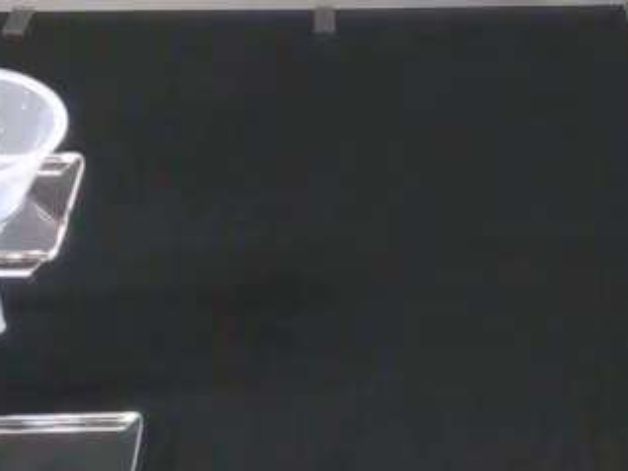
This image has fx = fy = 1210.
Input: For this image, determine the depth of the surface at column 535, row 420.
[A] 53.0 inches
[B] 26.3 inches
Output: B
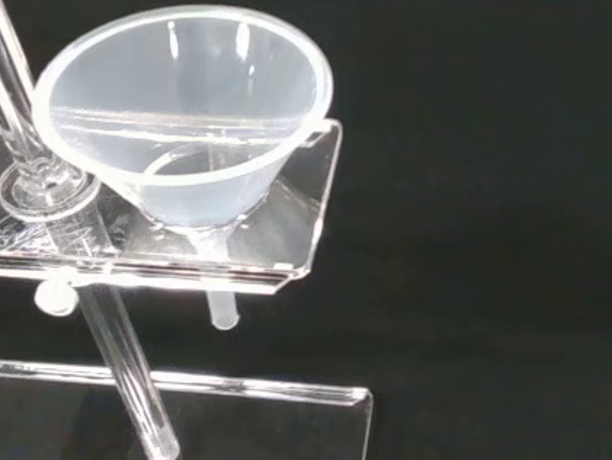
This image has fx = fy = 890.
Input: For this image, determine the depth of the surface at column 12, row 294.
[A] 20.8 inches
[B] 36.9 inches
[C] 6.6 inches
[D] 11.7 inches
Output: A
